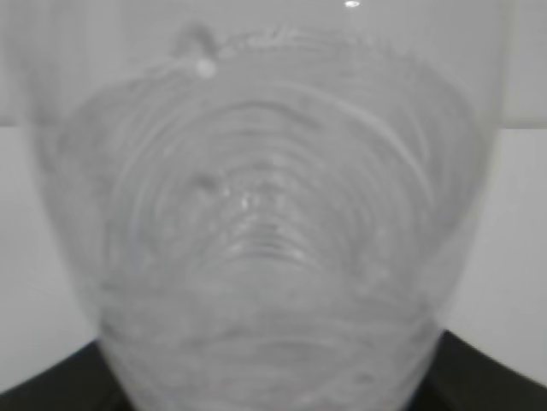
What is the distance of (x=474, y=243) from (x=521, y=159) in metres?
0.125

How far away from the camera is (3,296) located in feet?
0.961

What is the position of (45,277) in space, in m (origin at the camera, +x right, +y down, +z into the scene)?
(-0.165, 0.063, 0.304)

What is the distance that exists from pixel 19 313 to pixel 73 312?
0.038 metres

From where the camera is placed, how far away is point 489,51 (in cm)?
38.7

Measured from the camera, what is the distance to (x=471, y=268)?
0.941ft

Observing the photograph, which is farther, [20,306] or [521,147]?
[521,147]

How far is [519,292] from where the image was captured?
26.8 centimetres

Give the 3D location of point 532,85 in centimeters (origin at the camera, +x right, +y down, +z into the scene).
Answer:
(24.5, -10.0, 40.5)

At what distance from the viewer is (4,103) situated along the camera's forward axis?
0.457m

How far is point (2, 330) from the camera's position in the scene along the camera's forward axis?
0.890 ft

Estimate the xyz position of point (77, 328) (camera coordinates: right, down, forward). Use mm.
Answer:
(-126, 88, 269)

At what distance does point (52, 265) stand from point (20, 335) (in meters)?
0.059

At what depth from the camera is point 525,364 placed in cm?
23.1

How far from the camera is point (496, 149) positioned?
0.390 metres

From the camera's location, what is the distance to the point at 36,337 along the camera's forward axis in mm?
265

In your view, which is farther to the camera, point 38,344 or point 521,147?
point 521,147

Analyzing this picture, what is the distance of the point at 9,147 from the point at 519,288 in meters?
0.487

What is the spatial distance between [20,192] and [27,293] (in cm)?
13.1
